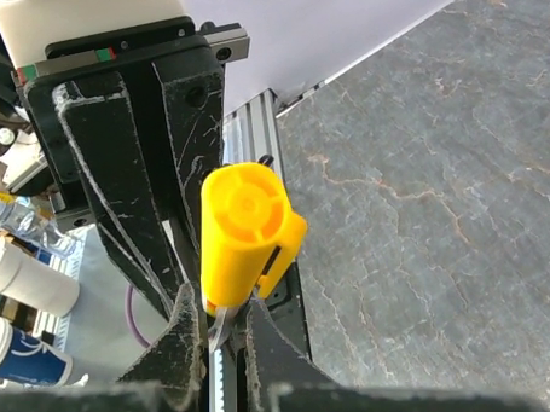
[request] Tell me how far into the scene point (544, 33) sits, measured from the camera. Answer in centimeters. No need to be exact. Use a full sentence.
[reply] Measured from the camera, point (544, 33) is 55cm away.
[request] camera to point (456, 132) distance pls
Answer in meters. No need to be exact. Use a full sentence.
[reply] Measured from the camera, point (456, 132) is 0.54m away.
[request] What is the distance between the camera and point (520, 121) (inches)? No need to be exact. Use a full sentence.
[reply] The depth of point (520, 121) is 20in.
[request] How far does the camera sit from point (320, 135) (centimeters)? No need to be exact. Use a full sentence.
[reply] Along the camera's viewing axis, point (320, 135) is 68cm out.
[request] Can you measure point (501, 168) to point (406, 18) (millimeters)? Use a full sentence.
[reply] Point (501, 168) and point (406, 18) sit about 315mm from each other.
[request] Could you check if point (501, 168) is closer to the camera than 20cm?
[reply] No
